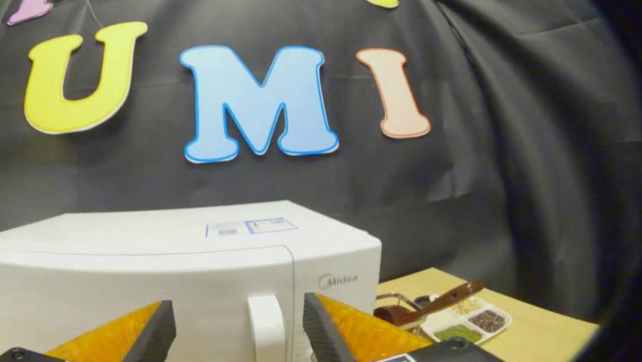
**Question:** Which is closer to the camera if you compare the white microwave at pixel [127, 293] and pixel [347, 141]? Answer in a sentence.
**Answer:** For the white microwave at pixel [127, 293] versus pixel [347, 141], closer to the camera is the white microwave at pixel [127, 293].

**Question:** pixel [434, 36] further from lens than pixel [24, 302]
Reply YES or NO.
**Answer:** YES

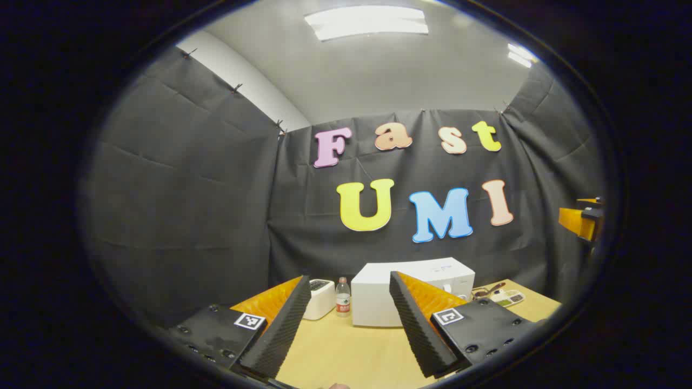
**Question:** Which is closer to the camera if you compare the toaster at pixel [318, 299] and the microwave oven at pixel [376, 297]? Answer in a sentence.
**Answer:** For the toaster at pixel [318, 299] versus the microwave oven at pixel [376, 297], closer to the camera is the microwave oven.

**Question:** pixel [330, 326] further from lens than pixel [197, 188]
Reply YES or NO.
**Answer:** NO

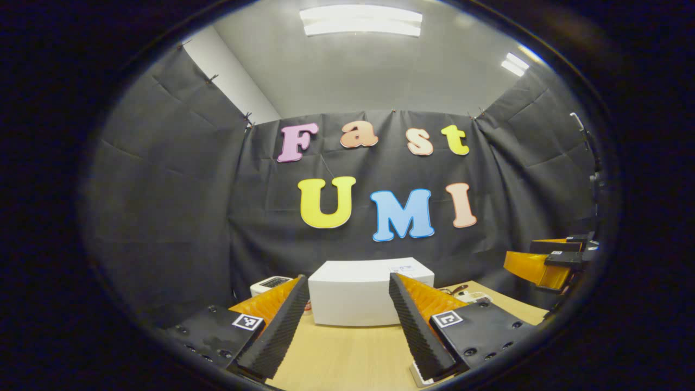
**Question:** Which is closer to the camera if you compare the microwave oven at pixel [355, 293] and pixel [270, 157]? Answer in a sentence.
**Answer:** For the microwave oven at pixel [355, 293] versus pixel [270, 157], closer to the camera is the microwave oven at pixel [355, 293].

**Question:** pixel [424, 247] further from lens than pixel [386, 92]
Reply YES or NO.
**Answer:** NO

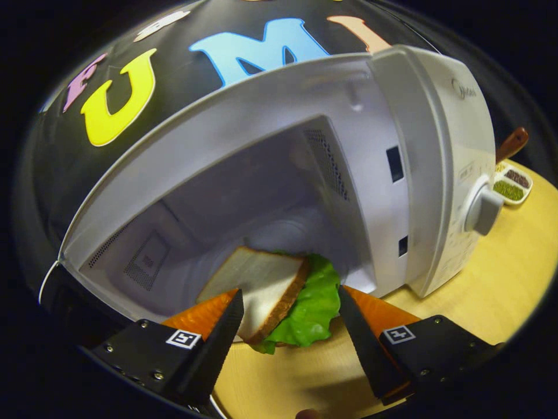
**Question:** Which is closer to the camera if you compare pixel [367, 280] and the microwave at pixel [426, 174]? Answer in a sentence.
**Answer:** For pixel [367, 280] versus the microwave at pixel [426, 174], closer to the camera is the microwave at pixel [426, 174].

